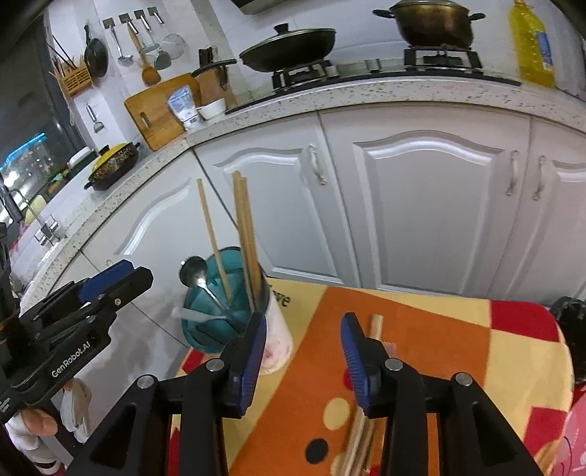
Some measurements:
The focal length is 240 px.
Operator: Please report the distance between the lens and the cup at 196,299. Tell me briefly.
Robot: Estimated at 28.3 cm.
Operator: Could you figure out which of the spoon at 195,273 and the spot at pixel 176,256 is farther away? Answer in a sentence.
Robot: The spot at pixel 176,256 sits farther back.
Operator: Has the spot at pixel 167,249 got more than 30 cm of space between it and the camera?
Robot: Yes.
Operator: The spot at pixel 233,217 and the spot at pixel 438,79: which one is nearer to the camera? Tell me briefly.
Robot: The spot at pixel 438,79, it seems.
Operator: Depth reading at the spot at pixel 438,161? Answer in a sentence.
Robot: It's roughly 40.3 cm from the lens.
